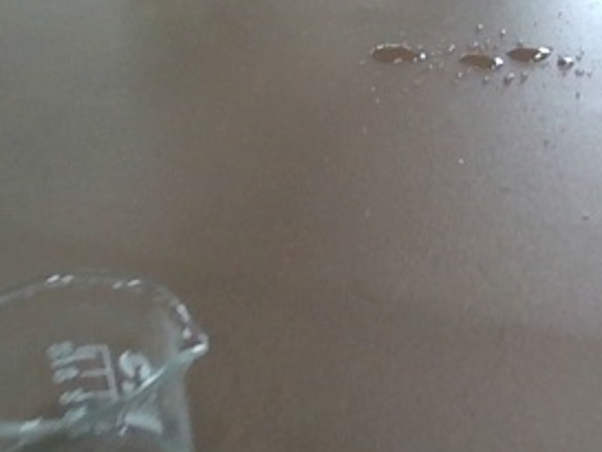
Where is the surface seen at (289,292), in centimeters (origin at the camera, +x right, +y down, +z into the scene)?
(-0.3, 2.2, 28.5)

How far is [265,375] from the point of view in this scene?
0.25 meters

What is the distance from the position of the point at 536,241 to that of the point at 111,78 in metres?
0.23

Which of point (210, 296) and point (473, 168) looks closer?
point (210, 296)

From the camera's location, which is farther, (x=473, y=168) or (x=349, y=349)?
(x=473, y=168)

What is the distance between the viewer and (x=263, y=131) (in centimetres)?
38.5

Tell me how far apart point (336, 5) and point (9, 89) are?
7.84 inches

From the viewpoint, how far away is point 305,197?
0.34 meters

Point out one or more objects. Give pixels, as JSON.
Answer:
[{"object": "beaker", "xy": [67, 446]}]

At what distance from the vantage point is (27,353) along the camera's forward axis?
0.22 meters

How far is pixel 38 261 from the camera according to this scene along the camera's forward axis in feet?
1.00

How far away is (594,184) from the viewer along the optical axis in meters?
0.34

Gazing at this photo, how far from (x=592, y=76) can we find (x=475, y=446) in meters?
0.28

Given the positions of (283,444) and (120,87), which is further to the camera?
(120,87)

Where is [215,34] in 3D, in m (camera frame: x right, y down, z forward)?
(-0.046, -0.106, 0.487)

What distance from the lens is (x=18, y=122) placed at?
1.301 ft

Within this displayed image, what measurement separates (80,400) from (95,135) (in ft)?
0.62

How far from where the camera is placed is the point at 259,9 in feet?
1.72
